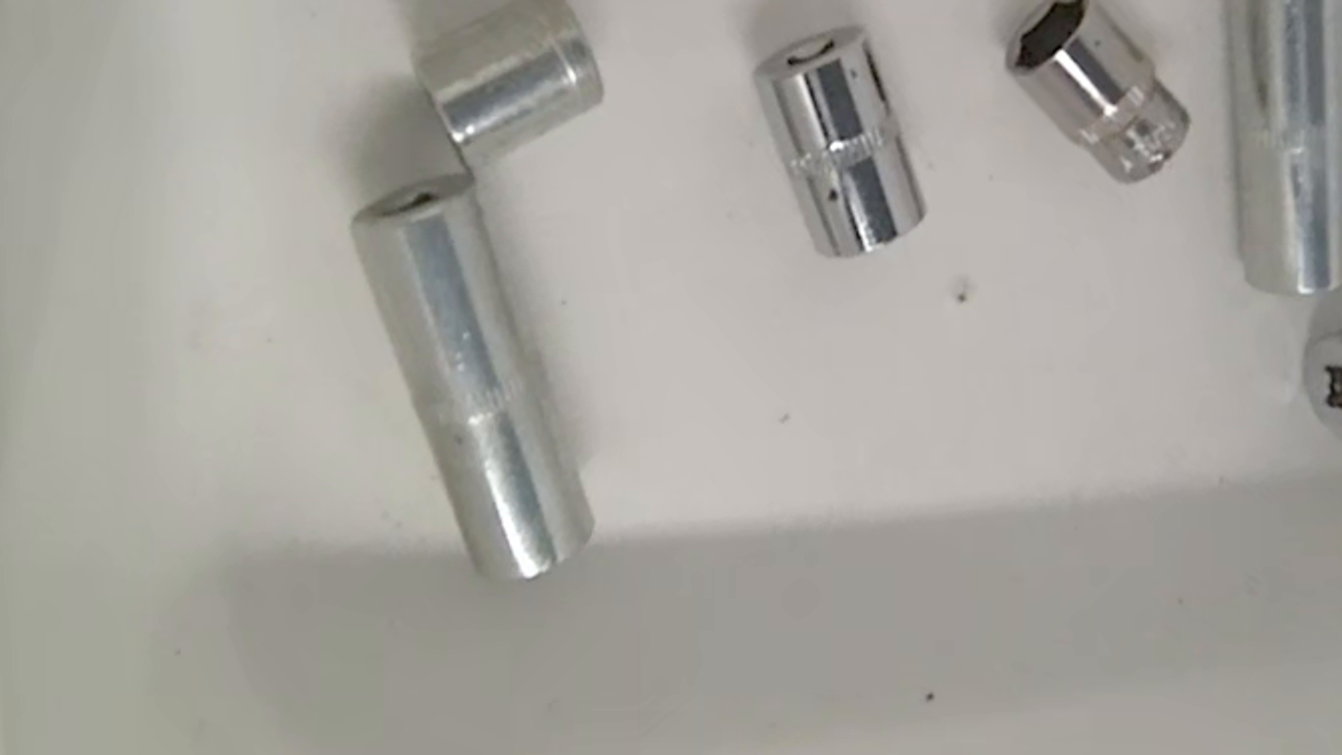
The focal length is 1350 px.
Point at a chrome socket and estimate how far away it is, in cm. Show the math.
Pixel: (1086, 73)
Edges: (1033, 17), (1166, 160)
Size in the image = √((1166 - 1033)² + (160 - 17)²) = 195 px
True size ≈ 2.9 cm
Distance = focal length × true size / size in the image = 1350 × 2.9 / 195 = 20.1 cm
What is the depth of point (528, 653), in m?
0.192
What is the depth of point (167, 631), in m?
0.174
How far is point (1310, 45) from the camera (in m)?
0.204
